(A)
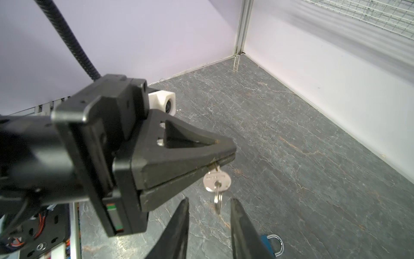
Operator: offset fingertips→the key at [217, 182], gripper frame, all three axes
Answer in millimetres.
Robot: 7 millimeters right, 4 millimeters up, 16 millimeters forward
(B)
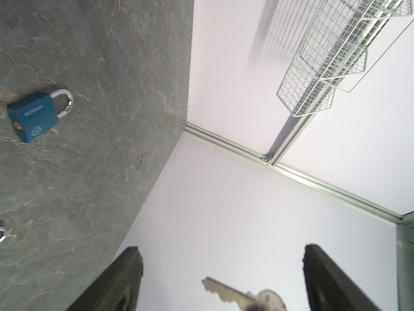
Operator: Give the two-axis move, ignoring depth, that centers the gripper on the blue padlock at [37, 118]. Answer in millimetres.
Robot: 174 millimeters left, 5 millimeters up
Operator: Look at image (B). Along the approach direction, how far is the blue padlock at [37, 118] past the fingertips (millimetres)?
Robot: approximately 139 millimeters
